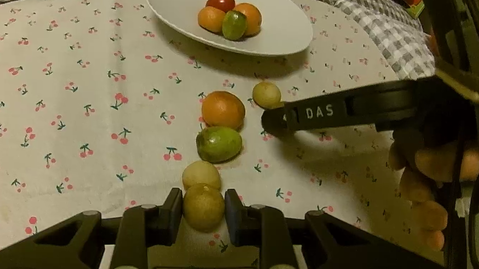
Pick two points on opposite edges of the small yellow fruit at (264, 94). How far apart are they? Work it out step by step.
True span ≈ 2.8 cm
Edge pixels: (252, 94), (280, 94)
Span in pixels = 280 − 252 = 28 px
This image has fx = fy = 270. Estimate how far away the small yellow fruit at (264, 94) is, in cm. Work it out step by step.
Depth = focal length × true span / span in pixels = 270 × 2.8 / 28 = 27.0 cm
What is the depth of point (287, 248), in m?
0.07
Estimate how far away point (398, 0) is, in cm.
60.2
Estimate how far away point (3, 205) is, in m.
0.15
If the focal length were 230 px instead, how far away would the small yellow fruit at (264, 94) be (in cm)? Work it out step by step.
Depth = focal length × true span / span in pixels = 230 × 2.8 / 28 = 23.0 cm
